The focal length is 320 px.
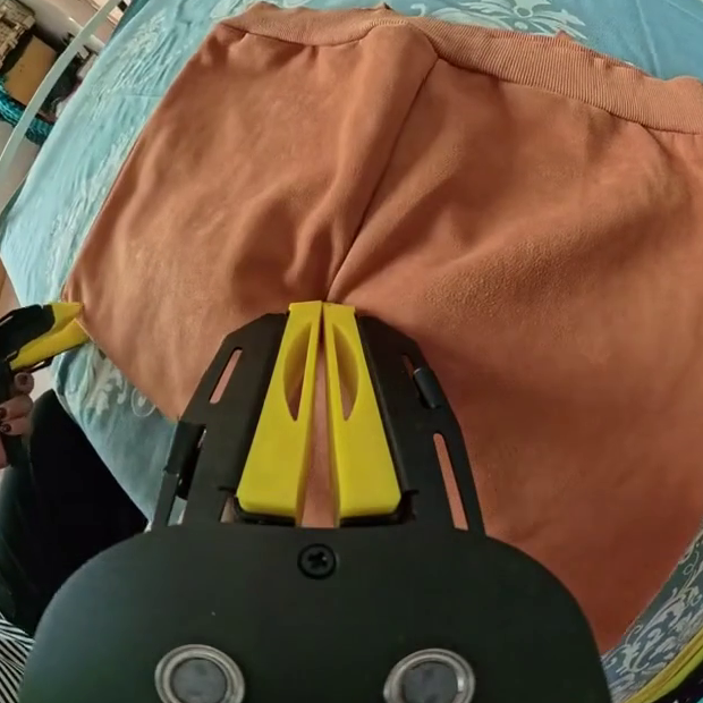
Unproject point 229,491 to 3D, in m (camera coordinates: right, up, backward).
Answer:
(-0.025, -0.031, -0.062)

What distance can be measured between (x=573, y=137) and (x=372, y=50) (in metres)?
0.163

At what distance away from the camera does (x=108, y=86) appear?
39.3 cm

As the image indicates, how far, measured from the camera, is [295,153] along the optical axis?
8.32 inches

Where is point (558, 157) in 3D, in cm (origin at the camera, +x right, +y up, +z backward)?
(14.4, 12.4, -16.5)

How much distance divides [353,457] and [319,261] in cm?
13.4

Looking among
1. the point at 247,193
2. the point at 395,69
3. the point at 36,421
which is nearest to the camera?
the point at 395,69

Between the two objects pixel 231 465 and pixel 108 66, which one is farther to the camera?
pixel 108 66

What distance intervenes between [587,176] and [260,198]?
22.5cm

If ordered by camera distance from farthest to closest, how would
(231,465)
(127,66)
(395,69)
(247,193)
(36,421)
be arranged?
(127,66)
(36,421)
(247,193)
(395,69)
(231,465)

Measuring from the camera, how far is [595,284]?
0.143 m

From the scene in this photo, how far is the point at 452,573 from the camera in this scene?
0.048m

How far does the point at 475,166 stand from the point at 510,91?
9.7 cm

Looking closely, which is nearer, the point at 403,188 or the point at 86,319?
the point at 403,188

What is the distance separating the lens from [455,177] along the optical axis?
0.539 ft

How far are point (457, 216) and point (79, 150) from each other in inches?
27.30

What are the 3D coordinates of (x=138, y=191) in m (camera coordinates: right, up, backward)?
(-0.211, 0.157, -0.245)

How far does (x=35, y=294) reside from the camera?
0.378 m

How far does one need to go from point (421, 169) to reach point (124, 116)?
1.775ft

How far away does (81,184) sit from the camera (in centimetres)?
36.5

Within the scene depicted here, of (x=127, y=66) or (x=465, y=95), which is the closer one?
(x=465, y=95)

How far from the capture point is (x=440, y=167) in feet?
0.534

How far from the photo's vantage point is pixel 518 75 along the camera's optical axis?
0.170 metres
